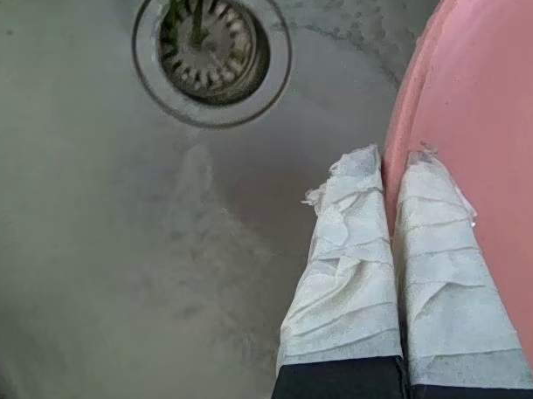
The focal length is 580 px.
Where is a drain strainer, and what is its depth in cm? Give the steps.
Location: (211, 45)
Opposite edges: (134, 48), (289, 48)
Size in pixels = 289 − 134 = 155 px
Real size ≈ 11.7 cm
Distance = focal length × real size / size in pixels = 580 × 11.7 / 155 = 43.8 cm
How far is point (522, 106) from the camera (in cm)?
16.0
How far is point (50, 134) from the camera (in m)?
0.401
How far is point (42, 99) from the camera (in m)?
0.399
